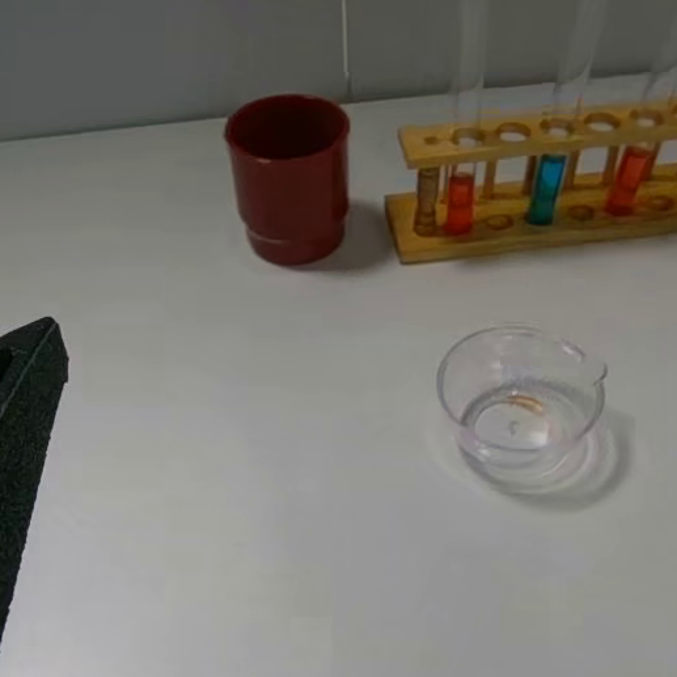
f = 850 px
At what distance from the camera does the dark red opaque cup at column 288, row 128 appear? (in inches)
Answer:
The dark red opaque cup at column 288, row 128 appears at a camera distance of 23.0 inches.
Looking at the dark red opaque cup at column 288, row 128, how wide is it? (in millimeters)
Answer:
The dark red opaque cup at column 288, row 128 has a width of 73 millimeters.
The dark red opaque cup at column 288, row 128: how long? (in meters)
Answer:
The longest side of the dark red opaque cup at column 288, row 128 is approximately 0.113 meters.
